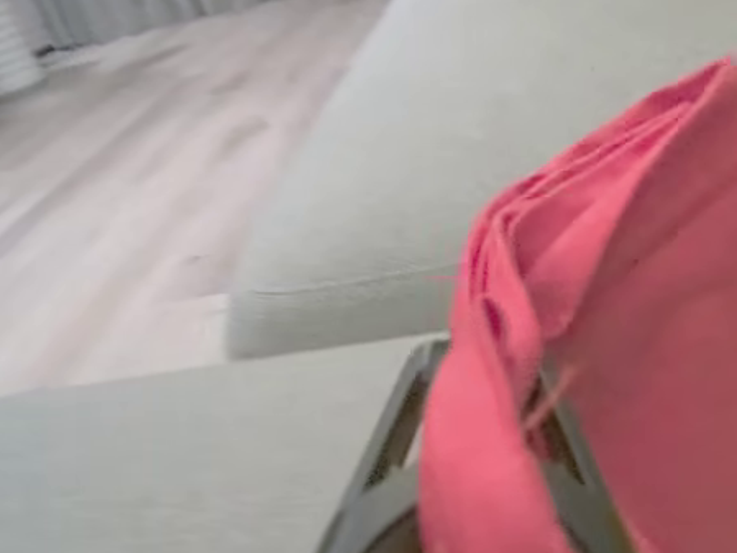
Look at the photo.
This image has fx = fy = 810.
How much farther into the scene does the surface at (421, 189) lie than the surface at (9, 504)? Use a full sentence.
The additional distance from the camera to the surface at (421, 189), beyond the surface at (9, 504), is 21.2 centimetres.
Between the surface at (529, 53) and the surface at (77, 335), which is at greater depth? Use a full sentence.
Comparing the surface at (529, 53) with the surface at (77, 335), the object at greater depth is the surface at (77, 335).
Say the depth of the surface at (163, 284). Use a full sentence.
Along the camera's viewing axis, the surface at (163, 284) is 141.5 centimetres out.
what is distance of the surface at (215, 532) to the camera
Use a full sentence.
Seen from the camera, the surface at (215, 532) lies at a depth of 28.4 centimetres.
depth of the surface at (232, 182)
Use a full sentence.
The distance between the lens and the surface at (232, 182) is 174.4 centimetres.
